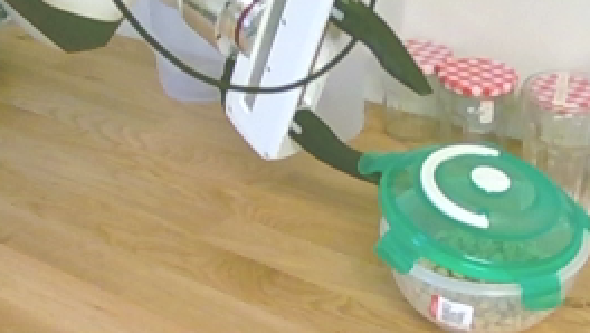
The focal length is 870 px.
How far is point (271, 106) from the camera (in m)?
0.736
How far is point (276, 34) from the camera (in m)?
0.711
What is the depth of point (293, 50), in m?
0.703
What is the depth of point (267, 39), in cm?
72.2
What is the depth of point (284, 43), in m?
0.707
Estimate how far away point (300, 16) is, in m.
0.689
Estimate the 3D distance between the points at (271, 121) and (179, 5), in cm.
12.5
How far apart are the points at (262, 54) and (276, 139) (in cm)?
7.2
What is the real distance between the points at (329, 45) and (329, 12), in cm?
4.5
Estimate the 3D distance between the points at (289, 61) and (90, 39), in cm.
15.6
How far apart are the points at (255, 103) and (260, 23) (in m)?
0.070
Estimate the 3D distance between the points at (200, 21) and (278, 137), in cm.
11.6
